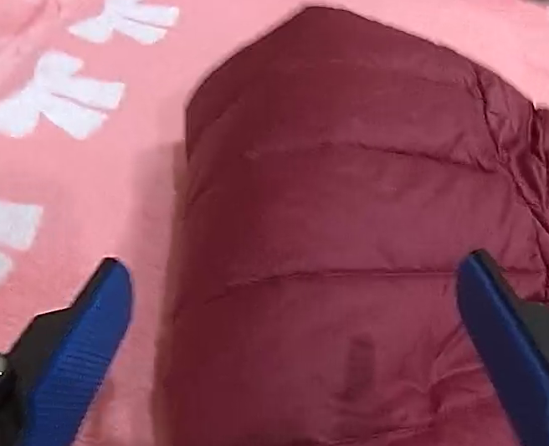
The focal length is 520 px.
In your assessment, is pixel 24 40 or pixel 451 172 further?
pixel 24 40

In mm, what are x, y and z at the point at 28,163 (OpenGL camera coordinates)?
(-165, 34, -316)

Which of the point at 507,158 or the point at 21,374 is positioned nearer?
the point at 21,374

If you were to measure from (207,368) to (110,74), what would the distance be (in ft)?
0.980

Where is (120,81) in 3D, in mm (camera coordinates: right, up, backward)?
(-127, 113, -399)

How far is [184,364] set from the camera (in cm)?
19.5

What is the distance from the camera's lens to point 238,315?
0.621 ft

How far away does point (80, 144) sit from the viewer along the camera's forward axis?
1.118 feet

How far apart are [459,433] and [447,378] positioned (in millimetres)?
22

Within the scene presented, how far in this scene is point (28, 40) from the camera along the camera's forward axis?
408 millimetres

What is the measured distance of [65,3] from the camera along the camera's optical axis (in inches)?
17.93

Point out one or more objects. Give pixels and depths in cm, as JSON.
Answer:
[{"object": "dark red quilted puffer jacket", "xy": [375, 244], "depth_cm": 20.0}]

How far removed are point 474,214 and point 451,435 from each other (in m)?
0.097

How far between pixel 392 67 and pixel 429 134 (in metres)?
0.043

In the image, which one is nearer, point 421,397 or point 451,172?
point 421,397

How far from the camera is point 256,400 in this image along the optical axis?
0.561ft

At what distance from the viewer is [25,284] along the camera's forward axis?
0.833ft

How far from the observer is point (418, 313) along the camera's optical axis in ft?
0.619
